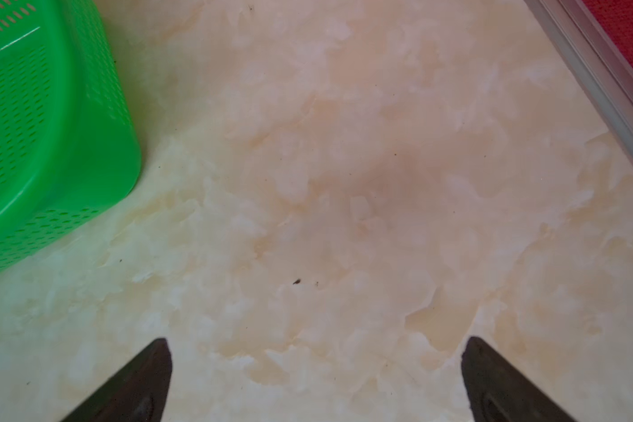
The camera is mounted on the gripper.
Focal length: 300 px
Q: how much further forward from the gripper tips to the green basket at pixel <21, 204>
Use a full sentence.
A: The green basket at pixel <21, 204> lies ahead of the gripper tips, along the gripper axis, by 61 millimetres.
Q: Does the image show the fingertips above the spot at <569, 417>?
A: Yes.
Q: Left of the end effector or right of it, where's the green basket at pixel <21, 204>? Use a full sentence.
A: The side of the gripper that the green basket at pixel <21, 204> is on is the left.
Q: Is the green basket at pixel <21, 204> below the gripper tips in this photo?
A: No.
